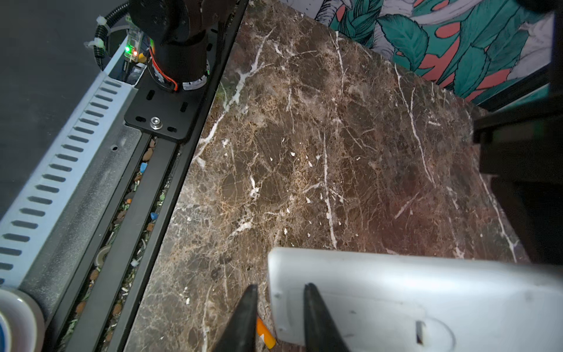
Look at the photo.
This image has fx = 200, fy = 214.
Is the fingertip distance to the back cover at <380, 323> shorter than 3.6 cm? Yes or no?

No

